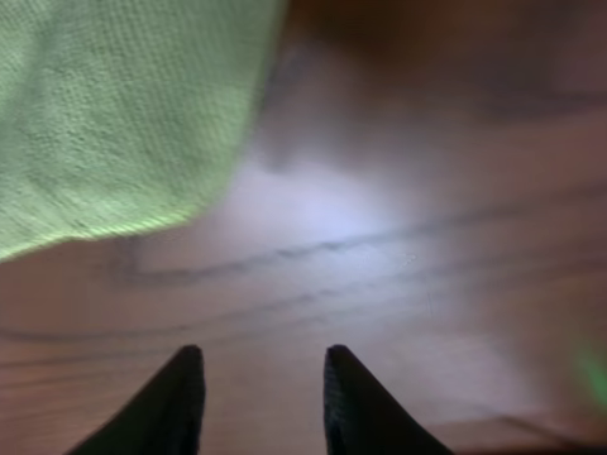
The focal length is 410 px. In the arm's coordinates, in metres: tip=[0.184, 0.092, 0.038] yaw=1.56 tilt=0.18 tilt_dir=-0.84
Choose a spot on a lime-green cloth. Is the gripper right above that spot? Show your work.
Lime-green cloth: at (46, 71)
Spot straight below the gripper: (281, 250)
Gap right in the picture ≈ -0.065 m
Gap up in the picture ≈ 0.057 m
Picture right, in the arm's axes = (cos(yaw), sin(yaw)) = (cos(1.56), sin(1.56)) = (0.011, 1.000)
Picture up, in the arm's axes = (-sin(yaw), cos(yaw)) = (-1.000, 0.011)
Move = gap right · picture right + gap up · picture up = -0.065 · (0.011, 1.000) + 0.057 · (-1.000, 0.011) = (-0.058, -0.064) m
Goal = tip + move = (0.184, 0.092) + (-0.058, -0.064) = (0.126, 0.028) m
Distance to move = √((-0.058)² + (-0.064)²) = 0.086 m
Lined up (within 0.02 m)? 0.086 ≥ 0.02, so no
